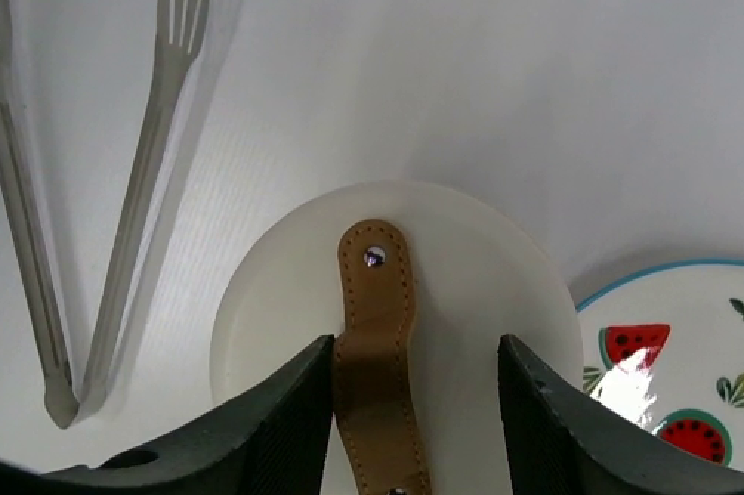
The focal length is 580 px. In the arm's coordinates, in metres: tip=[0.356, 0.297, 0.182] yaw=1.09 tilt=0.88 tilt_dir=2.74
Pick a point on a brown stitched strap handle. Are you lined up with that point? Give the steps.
Brown stitched strap handle: at (382, 370)
Going straight down, the gripper lands at: (414, 346)
Gap right in the picture ≈ -0.006 m
Gap up in the picture ≈ -0.004 m
Picture right, in the arm's axes = (cos(yaw), sin(yaw)) = (cos(1.09), sin(1.09)) = (0.462, 0.887)
Picture up, in the arm's axes = (-sin(yaw), cos(yaw)) = (-0.887, 0.462)
Move = gap right * picture right + gap up * picture up = -0.006 * (0.462, 0.887) + (-0.004) * (-0.887, 0.462) = (0.001, -0.007) m
New position = tip + move = (0.356, 0.297) + (0.001, -0.007) = (0.357, 0.290) m
Length of the move = sqrt(0.001^2 + (-0.007)^2) = 0.007 m
Lined up (within 0.02 m)? 0.007 < 0.02, so yes
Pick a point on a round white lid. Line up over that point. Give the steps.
Round white lid: at (466, 293)
Going straight down, the gripper lands at: (414, 346)
Gap right in the picture ≈ 0.013 m
Gap up in the picture ≈ 0.014 m
Picture right, in the arm's axes = (cos(yaw), sin(yaw)) = (cos(1.09), sin(1.09)) = (0.462, 0.887)
Picture up, in the arm's axes = (-sin(yaw), cos(yaw)) = (-0.887, 0.462)
Move = gap right * picture right + gap up * picture up = 0.013 * (0.462, 0.887) + 0.014 * (-0.887, 0.462) = (-0.006, 0.018) m
New position = tip + move = (0.356, 0.297) + (-0.006, 0.018) = (0.350, 0.315) m
Length of the move = sqrt((-0.006)^2 + 0.018^2) = 0.019 m
Already lined up (within 0.02 m)? 0.019 < 0.02, so yes
